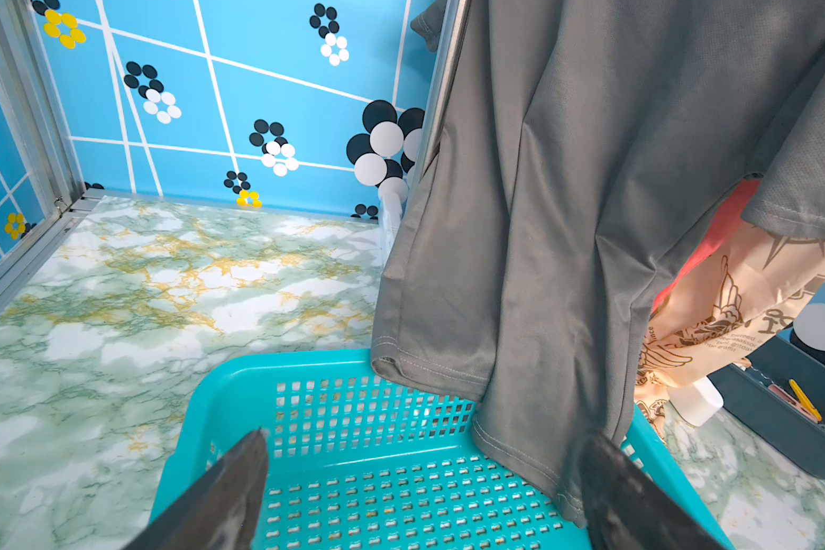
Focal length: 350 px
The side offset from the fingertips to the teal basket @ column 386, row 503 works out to 25 millimetres left.
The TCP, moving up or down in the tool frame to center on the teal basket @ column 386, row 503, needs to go 234 millimetres down.
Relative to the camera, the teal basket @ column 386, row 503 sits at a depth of 305 millimetres.
